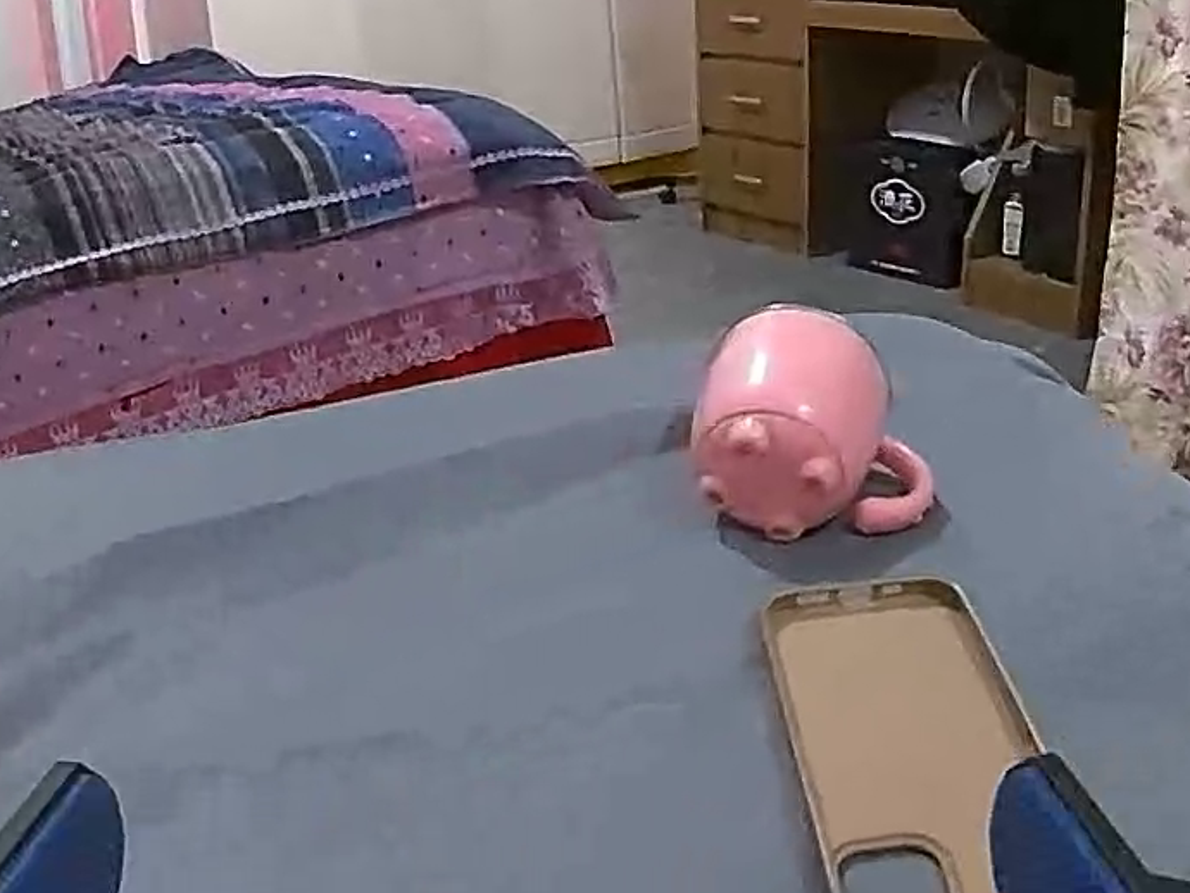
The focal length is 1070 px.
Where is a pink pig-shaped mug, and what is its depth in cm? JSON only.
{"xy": [794, 440], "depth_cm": 39.2}
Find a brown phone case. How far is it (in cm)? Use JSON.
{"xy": [899, 704], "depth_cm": 31.9}
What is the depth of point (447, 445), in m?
0.477
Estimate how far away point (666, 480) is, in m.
0.458
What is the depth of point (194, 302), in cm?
116.4
